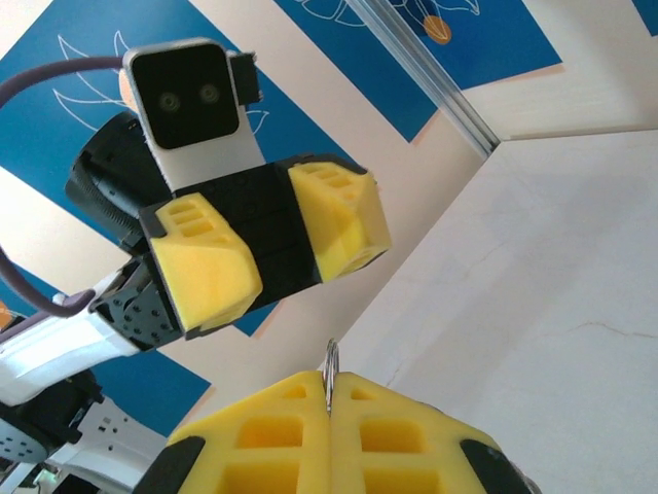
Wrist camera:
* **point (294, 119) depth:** 30.4 inches
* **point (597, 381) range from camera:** 15.7 inches
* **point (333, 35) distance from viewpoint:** 30.0 inches
